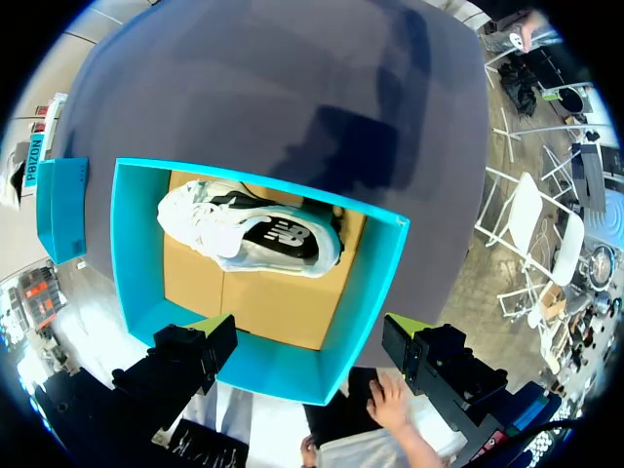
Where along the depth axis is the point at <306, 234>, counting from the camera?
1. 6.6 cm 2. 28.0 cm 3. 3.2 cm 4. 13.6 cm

2

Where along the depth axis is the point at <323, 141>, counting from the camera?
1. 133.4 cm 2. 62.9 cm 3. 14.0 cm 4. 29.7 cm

4

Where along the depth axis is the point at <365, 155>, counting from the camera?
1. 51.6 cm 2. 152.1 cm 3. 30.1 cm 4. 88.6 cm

3

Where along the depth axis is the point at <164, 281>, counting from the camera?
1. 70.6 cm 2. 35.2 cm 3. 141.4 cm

2

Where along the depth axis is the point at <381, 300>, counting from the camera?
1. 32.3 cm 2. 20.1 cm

2

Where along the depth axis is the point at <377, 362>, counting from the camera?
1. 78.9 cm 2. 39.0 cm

2

